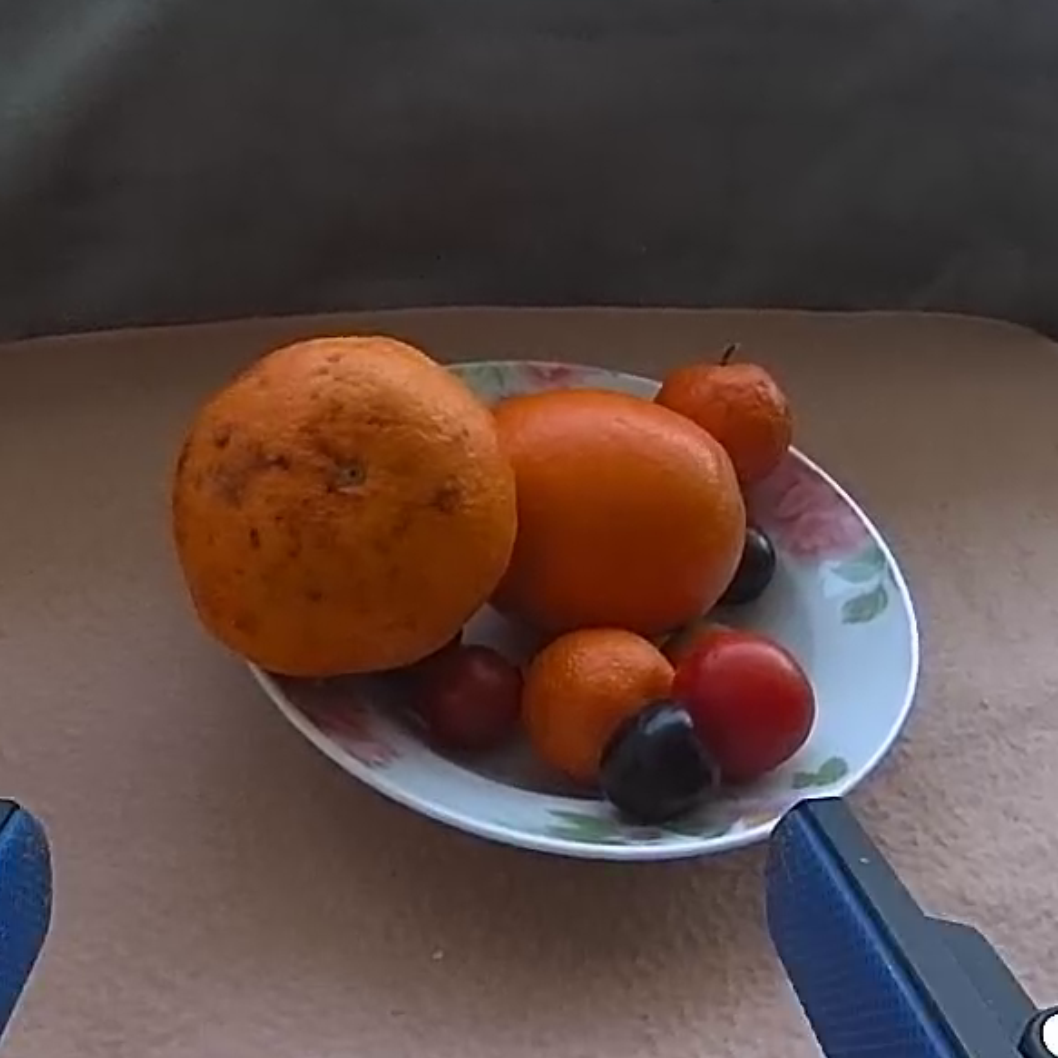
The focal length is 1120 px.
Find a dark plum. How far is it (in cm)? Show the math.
Pixel: (659, 763)
Opposite edges: (616, 810), (696, 731)
Apparent size = sqrt((696 - 616)^2 + (810 - 731)^2) = 112 px
Actual size: about 2.3 cm
Depth = focal length * actual size / apparent size = 1120 * 2.3 / 112 = 23.0 cm
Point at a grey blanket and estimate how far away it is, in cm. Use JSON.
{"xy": [251, 37], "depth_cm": 30.1}
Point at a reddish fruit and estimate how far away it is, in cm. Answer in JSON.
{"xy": [469, 699], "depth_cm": 25.2}
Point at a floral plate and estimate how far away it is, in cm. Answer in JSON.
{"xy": [868, 617], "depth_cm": 27.6}
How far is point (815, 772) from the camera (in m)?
0.235
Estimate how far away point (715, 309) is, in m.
0.425
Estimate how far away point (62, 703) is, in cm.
26.1
